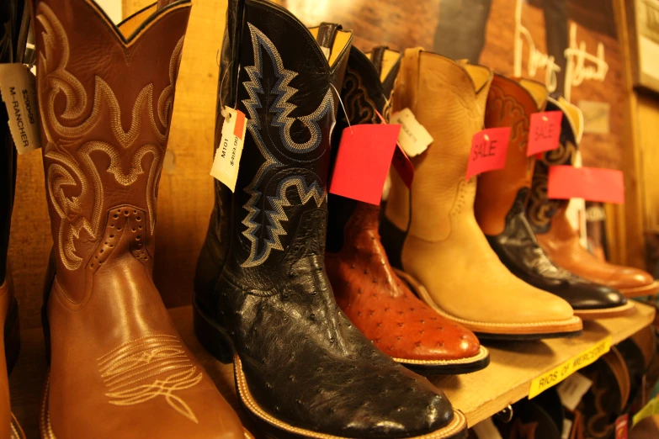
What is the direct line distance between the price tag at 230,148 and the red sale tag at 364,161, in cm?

I'd say 13.1 centimeters.

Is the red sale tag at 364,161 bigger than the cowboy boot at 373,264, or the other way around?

The cowboy boot is physically larger.

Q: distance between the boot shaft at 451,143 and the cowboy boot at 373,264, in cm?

It's about 19.2 centimeters.

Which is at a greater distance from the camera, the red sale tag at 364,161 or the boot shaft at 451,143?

That's the boot shaft.

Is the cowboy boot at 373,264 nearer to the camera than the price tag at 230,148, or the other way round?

The price tag.

